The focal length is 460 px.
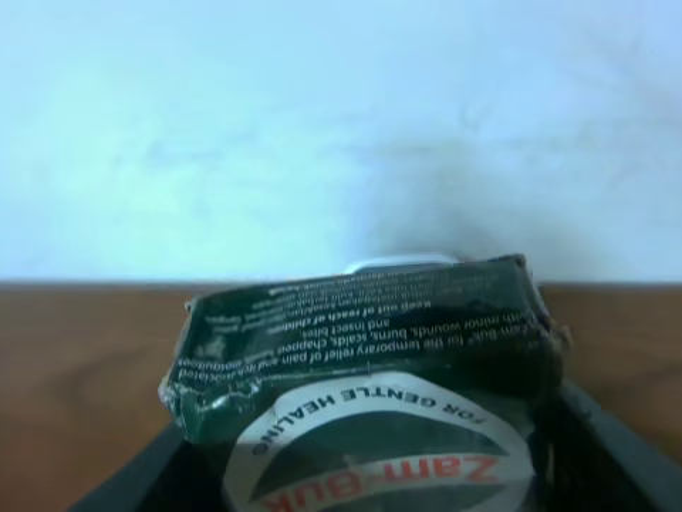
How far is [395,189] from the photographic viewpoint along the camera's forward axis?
1.013ft

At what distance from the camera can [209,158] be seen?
309 millimetres

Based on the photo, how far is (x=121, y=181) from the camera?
0.334 m

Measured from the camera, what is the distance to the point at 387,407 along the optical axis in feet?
0.228

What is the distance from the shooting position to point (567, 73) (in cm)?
23.2

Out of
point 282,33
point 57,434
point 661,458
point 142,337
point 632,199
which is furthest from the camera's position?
point 142,337

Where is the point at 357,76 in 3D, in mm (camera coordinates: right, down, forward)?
(9, -98, 251)

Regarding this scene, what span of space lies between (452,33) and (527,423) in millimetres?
209

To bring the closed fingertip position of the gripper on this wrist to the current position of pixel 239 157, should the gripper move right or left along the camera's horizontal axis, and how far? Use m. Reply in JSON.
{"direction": "left", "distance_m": 0.071}

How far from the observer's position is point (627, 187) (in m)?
0.281

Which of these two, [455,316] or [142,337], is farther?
[142,337]

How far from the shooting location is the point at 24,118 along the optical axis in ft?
0.987

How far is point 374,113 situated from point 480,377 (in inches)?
8.81

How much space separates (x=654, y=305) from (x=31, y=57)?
1.470ft

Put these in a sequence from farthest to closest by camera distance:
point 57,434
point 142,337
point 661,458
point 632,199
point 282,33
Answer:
point 142,337, point 57,434, point 632,199, point 282,33, point 661,458

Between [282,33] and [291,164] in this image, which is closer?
[282,33]

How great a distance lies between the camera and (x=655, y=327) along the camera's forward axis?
1.081 ft

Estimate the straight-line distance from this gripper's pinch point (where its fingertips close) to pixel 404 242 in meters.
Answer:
0.260

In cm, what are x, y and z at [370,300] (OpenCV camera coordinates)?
(0.5, 0.8, 7.8)

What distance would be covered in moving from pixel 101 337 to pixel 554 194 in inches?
15.05

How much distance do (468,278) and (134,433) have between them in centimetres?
34.6

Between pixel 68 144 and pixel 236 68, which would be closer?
pixel 236 68

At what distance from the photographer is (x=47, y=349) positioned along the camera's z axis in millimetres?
414

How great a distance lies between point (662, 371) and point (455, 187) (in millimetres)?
197

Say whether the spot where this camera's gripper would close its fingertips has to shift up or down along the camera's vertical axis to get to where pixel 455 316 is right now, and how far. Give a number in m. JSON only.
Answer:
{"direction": "up", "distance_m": 0.025}

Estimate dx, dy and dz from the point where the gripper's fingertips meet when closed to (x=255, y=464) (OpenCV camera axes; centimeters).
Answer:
(-1.9, -0.1, -2.0)

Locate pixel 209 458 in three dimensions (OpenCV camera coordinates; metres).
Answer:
(-0.021, 0.032, 0.074)
